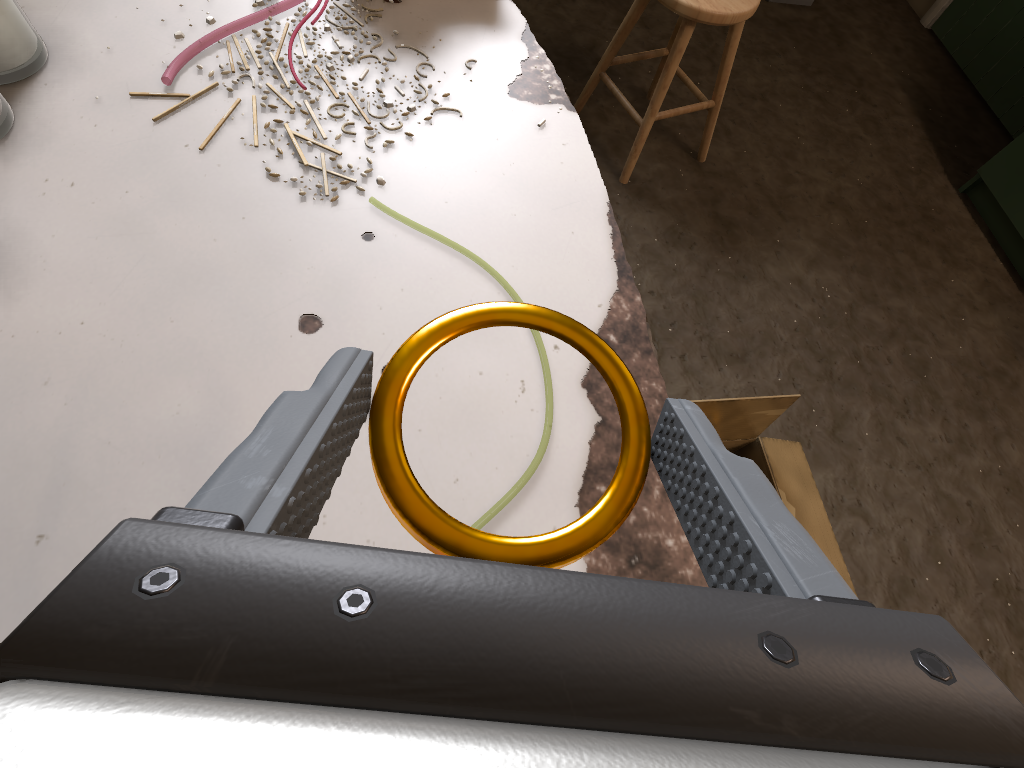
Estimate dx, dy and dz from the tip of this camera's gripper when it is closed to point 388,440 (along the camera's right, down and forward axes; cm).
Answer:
(-3.7, 1.0, -1.0)

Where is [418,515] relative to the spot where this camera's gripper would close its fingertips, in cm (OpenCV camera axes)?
(-2.7, 3.0, -1.8)

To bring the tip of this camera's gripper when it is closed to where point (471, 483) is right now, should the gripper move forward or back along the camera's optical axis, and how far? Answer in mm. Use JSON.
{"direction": "forward", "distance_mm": 181}

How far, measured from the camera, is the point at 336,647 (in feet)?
0.17

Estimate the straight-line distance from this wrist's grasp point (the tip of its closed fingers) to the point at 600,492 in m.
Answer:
0.21

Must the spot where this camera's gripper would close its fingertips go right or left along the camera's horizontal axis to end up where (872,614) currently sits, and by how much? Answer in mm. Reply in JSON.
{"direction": "right", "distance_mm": 47}

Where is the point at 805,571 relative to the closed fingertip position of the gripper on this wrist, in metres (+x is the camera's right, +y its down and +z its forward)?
(0.052, 0.029, -0.061)

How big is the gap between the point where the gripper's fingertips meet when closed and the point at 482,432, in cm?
20.1

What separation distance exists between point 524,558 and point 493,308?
0.260 ft

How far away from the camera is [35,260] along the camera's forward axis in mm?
356

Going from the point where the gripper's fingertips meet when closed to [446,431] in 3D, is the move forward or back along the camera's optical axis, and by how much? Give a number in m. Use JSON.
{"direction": "forward", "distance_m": 0.194}

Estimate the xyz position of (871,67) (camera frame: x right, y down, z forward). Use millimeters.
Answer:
(1441, -1268, 2004)

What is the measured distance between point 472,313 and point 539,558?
0.08m

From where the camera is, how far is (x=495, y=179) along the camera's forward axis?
1.492 ft

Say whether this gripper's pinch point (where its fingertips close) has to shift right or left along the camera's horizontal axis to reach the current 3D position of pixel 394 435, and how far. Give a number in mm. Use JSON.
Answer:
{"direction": "left", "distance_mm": 36}

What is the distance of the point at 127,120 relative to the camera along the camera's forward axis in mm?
422

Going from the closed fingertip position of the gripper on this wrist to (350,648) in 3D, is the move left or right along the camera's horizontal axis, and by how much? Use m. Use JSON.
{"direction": "left", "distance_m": 0.018}

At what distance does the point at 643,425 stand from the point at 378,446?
8.0 centimetres

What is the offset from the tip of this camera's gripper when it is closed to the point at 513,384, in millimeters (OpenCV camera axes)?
(-1, -5, 217)

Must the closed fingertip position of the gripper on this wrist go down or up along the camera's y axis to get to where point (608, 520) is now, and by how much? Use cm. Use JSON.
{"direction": "down", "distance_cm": 3.3}
